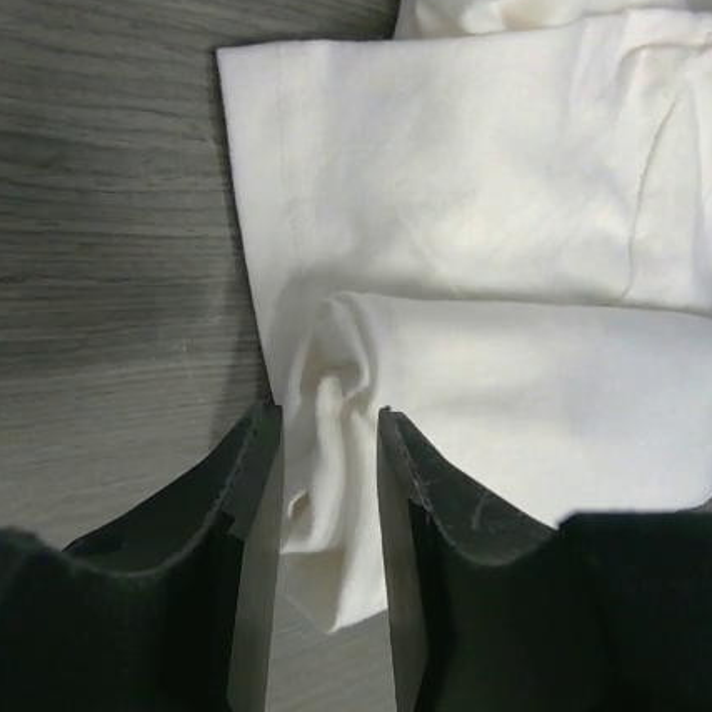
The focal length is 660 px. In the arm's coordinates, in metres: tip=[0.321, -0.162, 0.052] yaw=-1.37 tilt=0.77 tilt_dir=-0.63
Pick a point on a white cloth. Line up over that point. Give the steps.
White cloth: at (592, 159)
Where the gripper would land: (234, 356)
Error right in the image ≈ 0.124 m
Error up in the image ≈ 0.048 m
Image right, in the arm's axes = (cos(yaw), sin(yaw)) = (cos(-1.37), sin(-1.37)) = (0.199, -0.980)
Image up, in the arm's axes = (-sin(yaw), cos(yaw)) = (0.980, 0.199)
Move = error right · image right + error up · image up = 0.124 · (0.199, -0.980) + 0.048 · (0.980, 0.199) = (0.072, -0.112) m
Target = tip + move = (0.321, -0.162) + (0.072, -0.112) = (0.393, -0.274) m
Distance to move = √(0.072² + (-0.112)²) = 0.133 m
Lined up already (within 0.02 m)? 0.133 ≥ 0.02, so no
